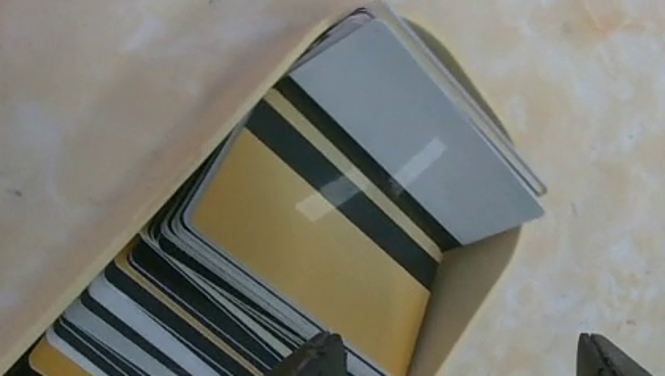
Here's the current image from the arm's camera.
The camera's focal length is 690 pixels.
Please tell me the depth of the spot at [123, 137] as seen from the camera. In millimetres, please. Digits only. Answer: 214
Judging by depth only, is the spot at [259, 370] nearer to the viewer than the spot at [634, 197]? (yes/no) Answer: Yes.
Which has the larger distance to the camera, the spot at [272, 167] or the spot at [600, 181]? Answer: spot at [600, 181]
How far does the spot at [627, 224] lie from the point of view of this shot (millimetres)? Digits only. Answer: 326
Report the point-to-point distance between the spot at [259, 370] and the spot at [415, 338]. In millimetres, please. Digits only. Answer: 52
